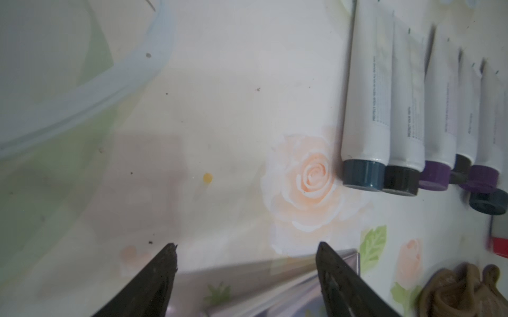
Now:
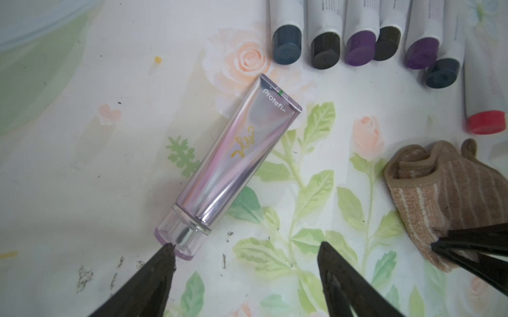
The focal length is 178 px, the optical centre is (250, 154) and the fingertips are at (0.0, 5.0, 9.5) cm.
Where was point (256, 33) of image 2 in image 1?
[325, 141]
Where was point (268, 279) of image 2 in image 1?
out of view
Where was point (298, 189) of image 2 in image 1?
out of view
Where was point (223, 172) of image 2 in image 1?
out of view
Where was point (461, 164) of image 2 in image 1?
[490, 305]
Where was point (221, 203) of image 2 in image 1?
out of view
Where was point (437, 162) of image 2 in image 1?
[471, 301]
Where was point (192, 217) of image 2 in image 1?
out of view
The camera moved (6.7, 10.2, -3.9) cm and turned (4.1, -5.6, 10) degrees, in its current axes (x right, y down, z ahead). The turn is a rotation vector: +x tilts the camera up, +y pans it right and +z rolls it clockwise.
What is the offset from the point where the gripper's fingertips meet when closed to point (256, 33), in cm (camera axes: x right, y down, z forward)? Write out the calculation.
Match in image 1: (325, 141)
Lens distortion: small
Corrected for the turn = (325, 141) rotated by (-4.1, 5.6, -10) degrees = (343, 138)
Shift in y = 138 - 33 = 105 px
Pixels from centre = 138 - 154 = -16 px
Depth = (focal length · move down - pixels from centre · move ahead) / shift = (178 · 10.2 - (-16) · (-3.9)) / 105 = (1815.6 - 62.4) / 105 = 1753.2 / 105 = 16.7 cm
Right of the camera ≈ 0.6 cm
Down from the camera ≈ -10.6 cm
Offset = (right, down, depth) - fingertips = (0.6, -10.6, 16.7) - (0.0, 5.0, 9.5) = (0.6, -15.6, 7.2) cm
Would closing now pinch that exact spot? no
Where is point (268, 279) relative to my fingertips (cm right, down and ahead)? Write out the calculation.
Match in image 1: out of view, so can't triangulate
Estimated depth ≈ 15.6 cm
Right of the camera ≈ 1.6 cm
Down from the camera ≈ 10.3 cm
Offset = (right, down, depth) - fingertips = (1.6, 10.3, 15.6) - (0.0, 5.0, 9.5) = (1.6, 5.3, 6.1) cm
Would closing now pinch that exact spot? no
